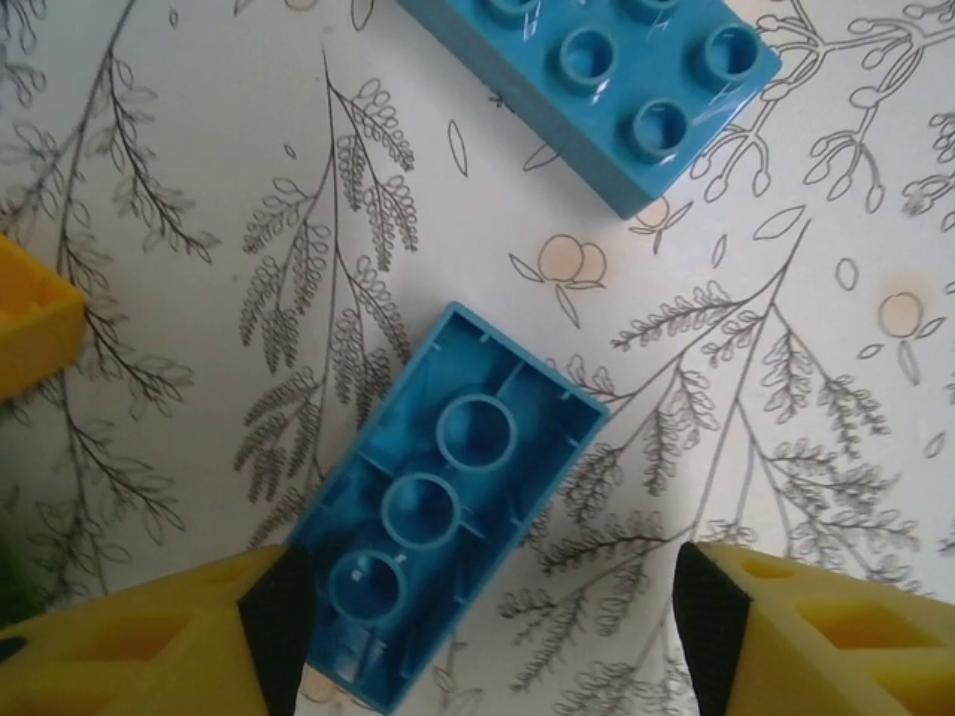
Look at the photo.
To set a block down between the upturned blue brick located at column 448, row 582 and the yellow brick located at column 32, row 321 in the image, which side of the yellow brick located at column 32, row 321 should it go on, right or left? -> Right.
Suppose the yellow brick located at column 32, row 321 and the upturned blue brick located at column 448, row 582 swapped positions. From the camera's view, which side of the yellow brick located at column 32, row 321 would the upturned blue brick located at column 448, row 582 sit on, left or right? -> Left.
